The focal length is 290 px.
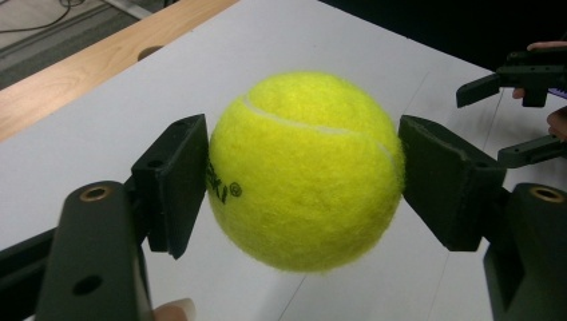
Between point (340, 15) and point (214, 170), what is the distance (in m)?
0.464

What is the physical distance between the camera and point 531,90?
28.4 cm

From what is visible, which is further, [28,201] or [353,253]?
[28,201]

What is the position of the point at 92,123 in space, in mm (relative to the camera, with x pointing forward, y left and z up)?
(293, 194, 38)

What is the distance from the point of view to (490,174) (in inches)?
2.85

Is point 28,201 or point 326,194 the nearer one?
point 326,194

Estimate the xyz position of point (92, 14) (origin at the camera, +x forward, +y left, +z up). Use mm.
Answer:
(1576, 1044, 804)

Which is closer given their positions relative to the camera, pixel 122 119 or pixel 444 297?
pixel 444 297

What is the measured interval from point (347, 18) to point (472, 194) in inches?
17.84

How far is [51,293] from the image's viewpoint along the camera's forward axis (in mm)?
47

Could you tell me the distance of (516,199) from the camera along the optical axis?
0.223 ft

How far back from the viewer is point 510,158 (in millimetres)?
245

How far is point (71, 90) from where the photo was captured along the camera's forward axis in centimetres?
34.8

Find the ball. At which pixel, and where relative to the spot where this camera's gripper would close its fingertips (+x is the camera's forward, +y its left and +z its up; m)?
[304,171], offset (-0.042, 0.000, -0.007)

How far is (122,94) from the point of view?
320 mm

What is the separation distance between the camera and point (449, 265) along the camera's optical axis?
24.3cm

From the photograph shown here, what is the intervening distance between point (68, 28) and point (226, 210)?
1908mm

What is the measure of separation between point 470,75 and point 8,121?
0.571m
